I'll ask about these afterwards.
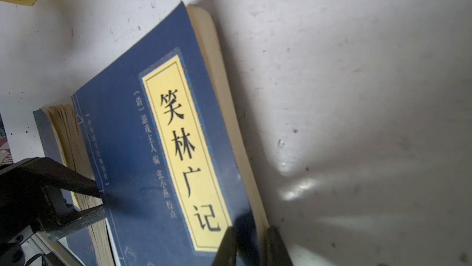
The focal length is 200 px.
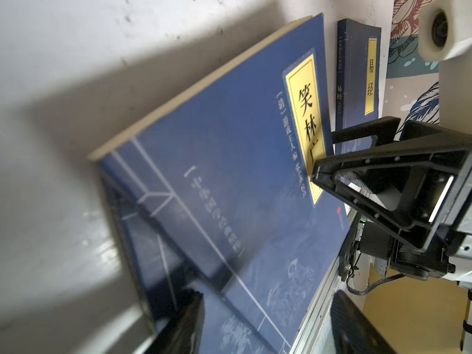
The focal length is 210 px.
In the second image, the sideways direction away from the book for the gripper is left.
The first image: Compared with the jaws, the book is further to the left in the image.
